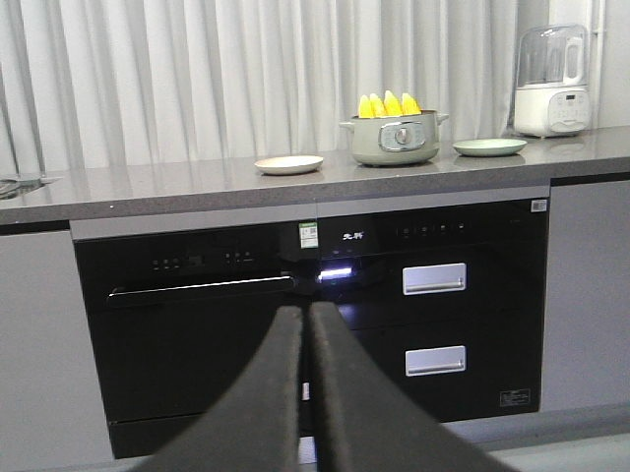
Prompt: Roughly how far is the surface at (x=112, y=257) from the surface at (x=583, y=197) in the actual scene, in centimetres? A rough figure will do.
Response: 117 centimeters

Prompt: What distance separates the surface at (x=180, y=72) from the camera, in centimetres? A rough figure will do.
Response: 172 centimeters

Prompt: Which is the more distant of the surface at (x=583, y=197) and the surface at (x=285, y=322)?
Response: the surface at (x=583, y=197)

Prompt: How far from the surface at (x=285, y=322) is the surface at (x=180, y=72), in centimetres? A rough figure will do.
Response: 175 centimeters

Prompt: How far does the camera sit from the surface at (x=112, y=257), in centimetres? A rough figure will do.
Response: 118 centimeters

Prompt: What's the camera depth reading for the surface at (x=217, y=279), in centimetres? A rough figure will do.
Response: 122 centimeters

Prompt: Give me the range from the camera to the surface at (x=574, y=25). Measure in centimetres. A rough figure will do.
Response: 160 centimeters

